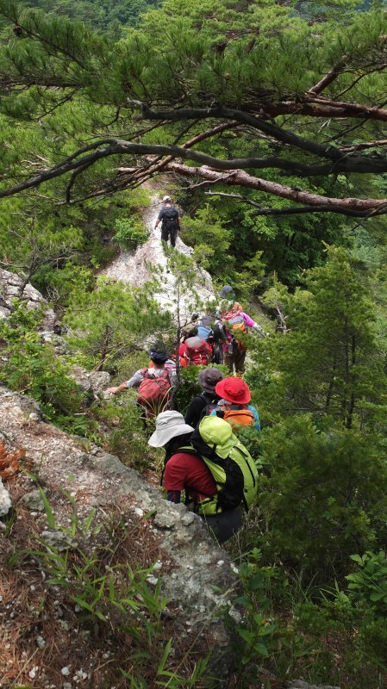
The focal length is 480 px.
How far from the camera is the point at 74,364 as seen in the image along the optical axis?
658 centimetres

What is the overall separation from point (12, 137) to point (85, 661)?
151 inches

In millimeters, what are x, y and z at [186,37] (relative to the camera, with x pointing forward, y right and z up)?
(3152, -45, 2001)

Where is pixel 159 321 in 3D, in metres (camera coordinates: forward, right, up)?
(6.45, -0.46, 0.30)

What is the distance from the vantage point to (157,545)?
116 inches

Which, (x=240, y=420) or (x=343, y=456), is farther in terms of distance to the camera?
(x=240, y=420)

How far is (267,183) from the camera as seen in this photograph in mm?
4281

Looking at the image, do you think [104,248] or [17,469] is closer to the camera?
[17,469]

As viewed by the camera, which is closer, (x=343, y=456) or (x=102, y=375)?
(x=343, y=456)

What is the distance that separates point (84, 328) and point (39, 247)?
1924 millimetres

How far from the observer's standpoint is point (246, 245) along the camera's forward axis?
17.4 m

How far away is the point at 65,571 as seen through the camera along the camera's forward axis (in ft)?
8.02

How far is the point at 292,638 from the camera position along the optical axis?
2766mm

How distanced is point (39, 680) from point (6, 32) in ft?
13.0

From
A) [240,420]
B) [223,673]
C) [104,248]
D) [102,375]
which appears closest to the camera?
[223,673]

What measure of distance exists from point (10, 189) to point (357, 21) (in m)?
2.69

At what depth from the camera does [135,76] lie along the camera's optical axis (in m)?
3.08

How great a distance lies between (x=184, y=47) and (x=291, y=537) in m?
3.41

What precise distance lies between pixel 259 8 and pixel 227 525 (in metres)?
23.4

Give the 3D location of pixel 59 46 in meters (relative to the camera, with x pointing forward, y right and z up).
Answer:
(3.27, -0.90, 2.01)

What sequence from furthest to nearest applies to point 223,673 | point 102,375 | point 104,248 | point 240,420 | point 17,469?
point 104,248
point 102,375
point 240,420
point 17,469
point 223,673

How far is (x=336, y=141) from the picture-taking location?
4805 millimetres

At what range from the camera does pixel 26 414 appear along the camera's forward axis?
3.94 meters
